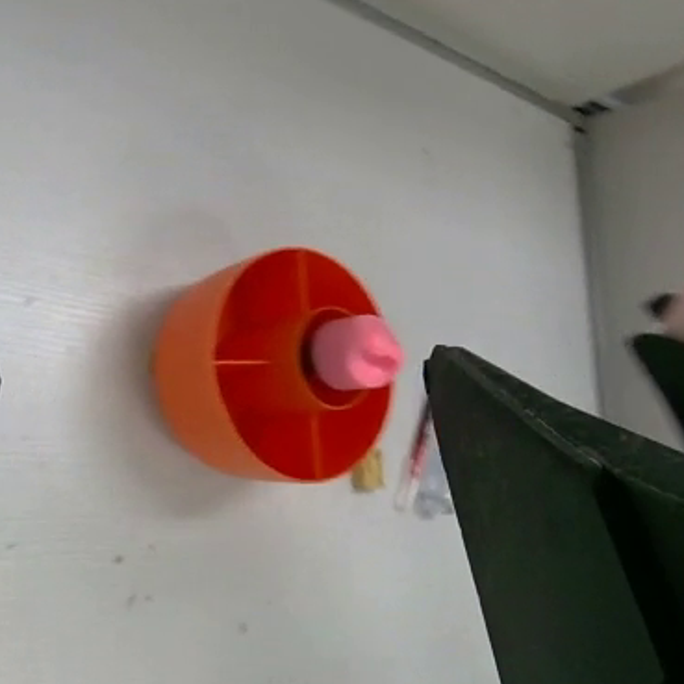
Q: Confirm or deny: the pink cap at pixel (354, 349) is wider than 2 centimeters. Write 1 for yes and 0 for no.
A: 1
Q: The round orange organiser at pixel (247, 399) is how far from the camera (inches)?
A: I'd say 18.2 inches.
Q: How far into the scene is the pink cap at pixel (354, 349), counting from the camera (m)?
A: The camera is 0.399 meters from the pink cap at pixel (354, 349).
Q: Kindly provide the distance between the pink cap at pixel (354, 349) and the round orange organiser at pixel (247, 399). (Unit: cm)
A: I get 9.4 centimeters.
